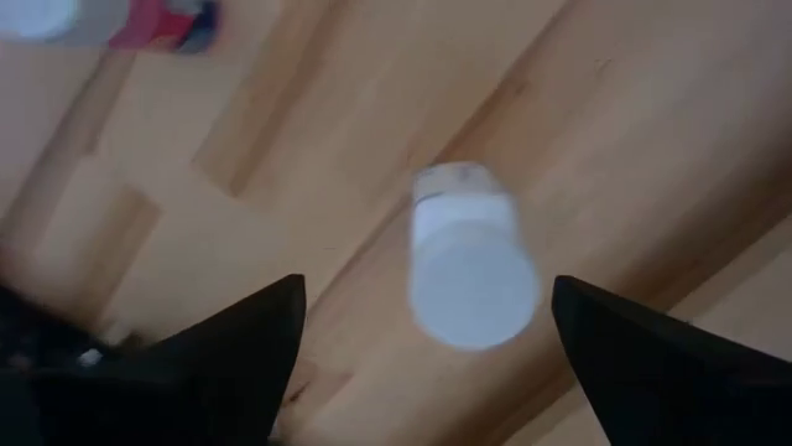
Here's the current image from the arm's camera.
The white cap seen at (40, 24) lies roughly thirteen centimetres from the fingertips.
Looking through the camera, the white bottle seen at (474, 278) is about twelve centimetres away.
